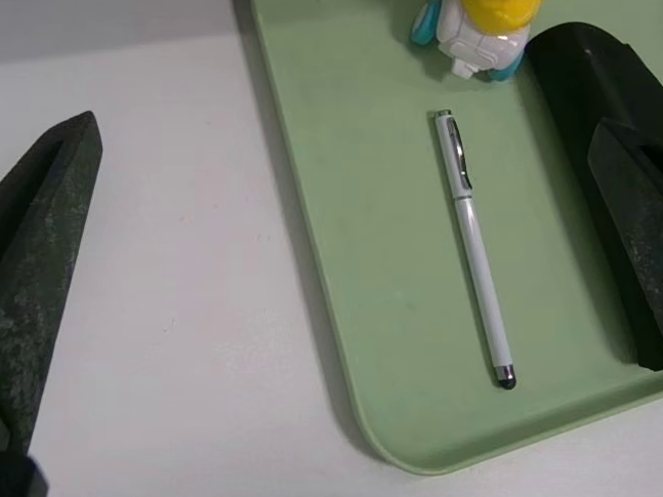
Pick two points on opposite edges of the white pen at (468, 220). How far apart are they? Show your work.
Real span ≈ 13.8 cm
Endpoints: (443, 111), (507, 389)
Span in the image = sqrt((507 - 443)^2 + (389 - 111)^2) = 285 px
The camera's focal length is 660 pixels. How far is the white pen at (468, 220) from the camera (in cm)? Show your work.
Depth = focal length * real span / span in the image = 660 * 13.8 / 285 = 32.0 cm
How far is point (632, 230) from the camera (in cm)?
10.8
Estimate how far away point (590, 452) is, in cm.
31.3
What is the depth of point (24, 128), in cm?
29.9
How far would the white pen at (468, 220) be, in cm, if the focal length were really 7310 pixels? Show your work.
Depth = focal length * real span / span in the image = 7310 * 13.8 / 285 = 354.0 cm
